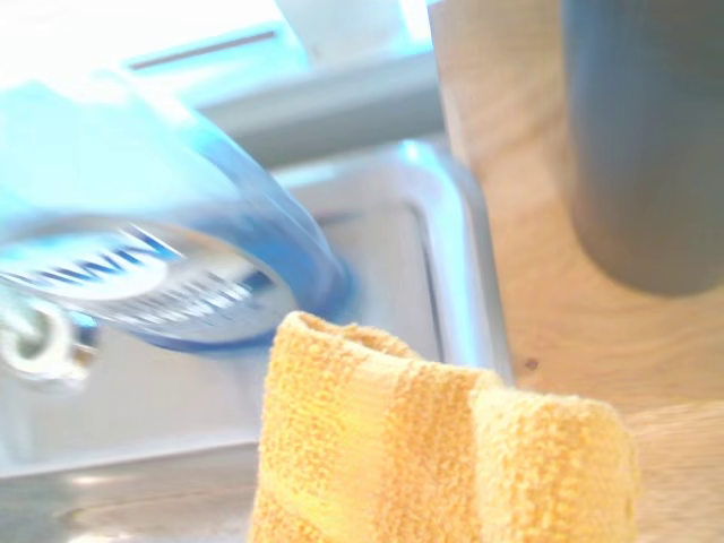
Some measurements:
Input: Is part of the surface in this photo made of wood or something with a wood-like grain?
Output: Yes, it is.
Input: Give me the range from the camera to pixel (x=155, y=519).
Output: About 315 mm.
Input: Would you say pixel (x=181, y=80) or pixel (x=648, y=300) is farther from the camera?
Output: Pixel (x=181, y=80).
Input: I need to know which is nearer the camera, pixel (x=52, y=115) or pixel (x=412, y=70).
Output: Pixel (x=52, y=115).
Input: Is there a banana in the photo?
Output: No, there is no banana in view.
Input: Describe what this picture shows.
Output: A blurry, bright close-up shows a yellow cloth in front of a blue bottle of dish soap on a metal sink, with a dark cylindrical object on a wooden surface to the right.
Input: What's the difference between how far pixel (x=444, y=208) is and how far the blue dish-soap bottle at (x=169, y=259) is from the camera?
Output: About 103 mm.
